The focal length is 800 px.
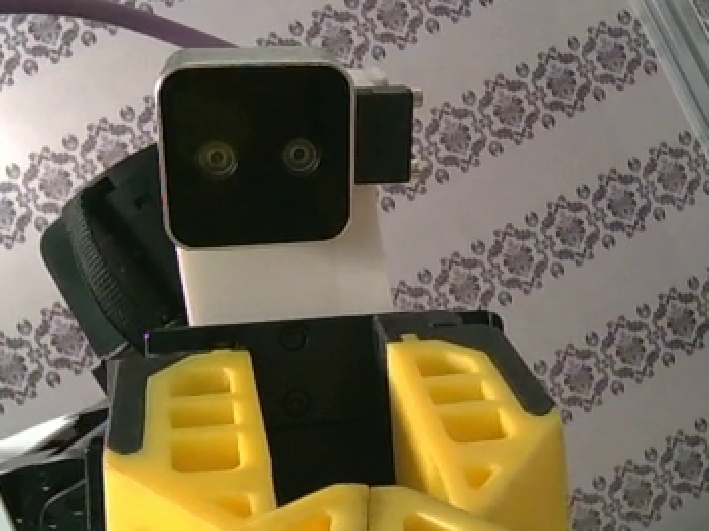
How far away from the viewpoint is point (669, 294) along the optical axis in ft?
2.618

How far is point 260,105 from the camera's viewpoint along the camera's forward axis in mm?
173

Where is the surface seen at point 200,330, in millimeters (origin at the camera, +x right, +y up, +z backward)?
(-35, -15, -181)

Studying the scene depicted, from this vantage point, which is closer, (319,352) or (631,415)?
(319,352)

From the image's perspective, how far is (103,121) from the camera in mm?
749

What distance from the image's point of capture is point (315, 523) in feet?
0.273

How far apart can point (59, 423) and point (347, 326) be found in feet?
0.679

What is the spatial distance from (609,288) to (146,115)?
0.485 m

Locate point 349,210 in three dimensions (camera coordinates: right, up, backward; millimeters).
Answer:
(-1, 13, -187)

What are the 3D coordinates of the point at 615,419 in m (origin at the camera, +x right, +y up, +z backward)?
(0.263, -0.155, -0.801)

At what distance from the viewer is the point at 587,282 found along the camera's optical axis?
2.596 feet

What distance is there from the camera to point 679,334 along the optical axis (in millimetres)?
801

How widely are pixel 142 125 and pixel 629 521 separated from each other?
2.045 feet

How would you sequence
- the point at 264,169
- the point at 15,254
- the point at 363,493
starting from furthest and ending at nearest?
the point at 15,254 > the point at 264,169 > the point at 363,493

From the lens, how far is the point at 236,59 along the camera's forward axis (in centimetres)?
17.4

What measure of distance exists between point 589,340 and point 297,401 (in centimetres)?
66.3

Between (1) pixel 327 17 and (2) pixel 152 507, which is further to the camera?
(1) pixel 327 17

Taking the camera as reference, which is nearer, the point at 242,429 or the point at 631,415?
the point at 242,429

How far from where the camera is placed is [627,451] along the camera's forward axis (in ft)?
2.637

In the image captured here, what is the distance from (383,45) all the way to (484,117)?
0.399 ft

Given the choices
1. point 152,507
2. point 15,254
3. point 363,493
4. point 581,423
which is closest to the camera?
point 363,493

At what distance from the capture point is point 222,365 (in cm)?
15.6

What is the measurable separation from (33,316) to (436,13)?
0.485 m
